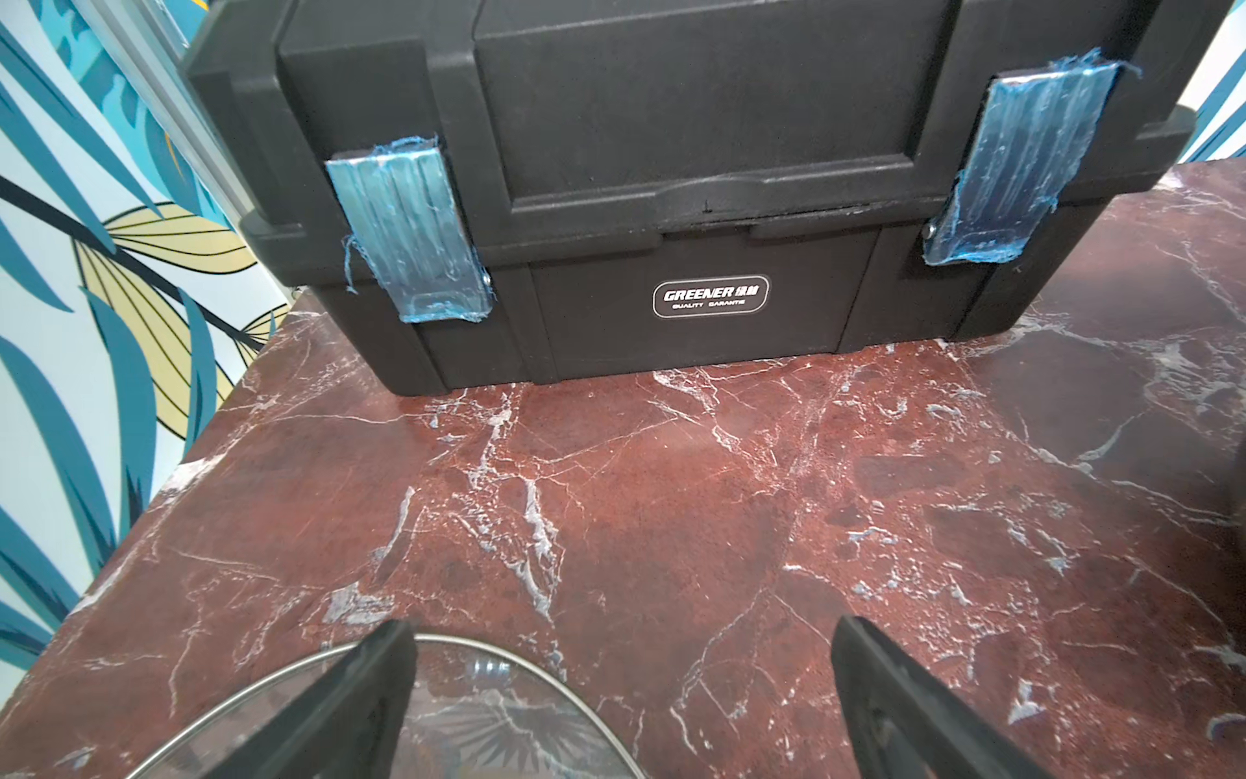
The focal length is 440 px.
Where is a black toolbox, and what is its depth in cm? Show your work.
Position in the image: (677, 144)
Endpoints: (253, 197), (1110, 197)
Size in the image = 1110 - 253 = 857 px
Real size ≈ 37.2 cm
Distance = focal length * real size / size in the image = 440 * 37.2 / 857 = 19.1 cm
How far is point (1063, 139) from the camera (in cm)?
17.0
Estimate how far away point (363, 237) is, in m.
0.183
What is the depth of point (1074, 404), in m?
0.229
